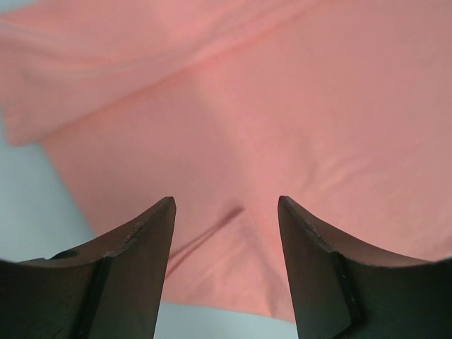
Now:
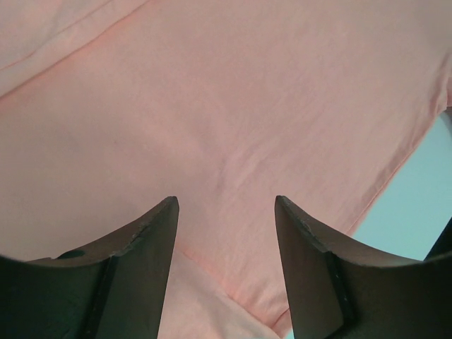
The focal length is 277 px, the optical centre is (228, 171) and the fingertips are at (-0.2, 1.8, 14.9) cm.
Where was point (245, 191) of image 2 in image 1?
[327, 195]
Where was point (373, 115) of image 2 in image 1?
out of view
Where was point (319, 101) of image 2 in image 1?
[425, 133]
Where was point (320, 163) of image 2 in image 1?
[409, 192]
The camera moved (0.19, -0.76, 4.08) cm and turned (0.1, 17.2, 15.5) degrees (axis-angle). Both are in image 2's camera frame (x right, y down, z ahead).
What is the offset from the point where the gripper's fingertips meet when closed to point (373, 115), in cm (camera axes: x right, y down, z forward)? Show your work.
In image 1: out of view, so can't triangulate
Estimated depth ≈ 25.9 cm
Right of the camera ≈ 13.7 cm
Down from the camera ≈ -5.3 cm
From the fingertips = (right, down, depth) − fingertips = (13.7, -5.3, 25.9) − (-0.2, 1.8, 14.9) = (13.9, -7.1, 11.0) cm
Between the fingers? no
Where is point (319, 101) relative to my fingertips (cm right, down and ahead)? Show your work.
In image 1: (425, 133)
Lens distortion: small, but the shift is too small to rely on once the turn is undone
Estimated depth ≈ 23.9 cm
Right of the camera = (x − centre x) × depth / focal length = (319 − 228) × 23.9 / 277 = 7.9 cm
Down from the camera = (y − centre y) × depth / focal length = (101 − 171) × 23.9 / 277 = -6.0 cm
From the fingertips = (right, down, depth) − fingertips = (7.9, -6.0, 23.9) − (-0.2, 1.8, 14.9) = (8.1, -7.8, 9.0) cm
Between the fingers? no
